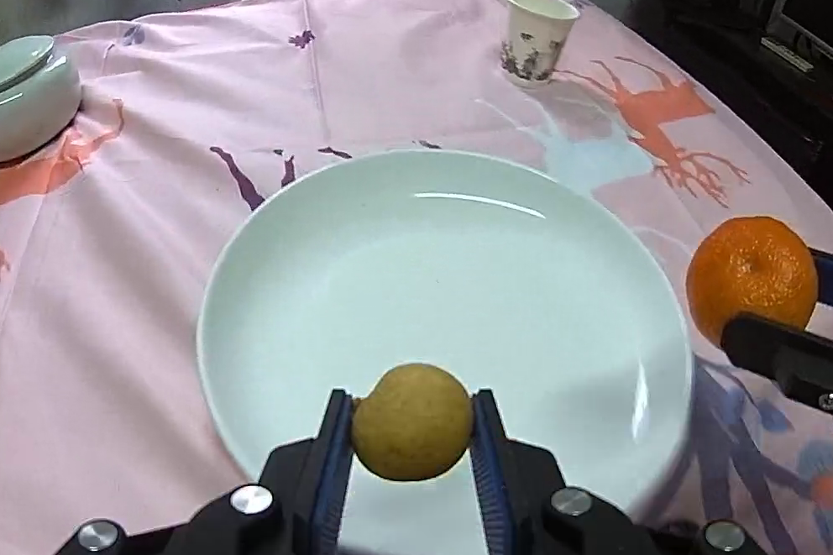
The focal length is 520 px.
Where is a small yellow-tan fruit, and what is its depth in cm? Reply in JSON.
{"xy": [411, 430], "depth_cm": 10.7}
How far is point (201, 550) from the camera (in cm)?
6.4
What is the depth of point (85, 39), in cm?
51.7
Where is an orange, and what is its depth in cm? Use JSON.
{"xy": [751, 264], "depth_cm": 12.8}
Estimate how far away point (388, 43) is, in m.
0.511
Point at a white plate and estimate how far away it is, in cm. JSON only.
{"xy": [476, 267], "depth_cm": 30.7}
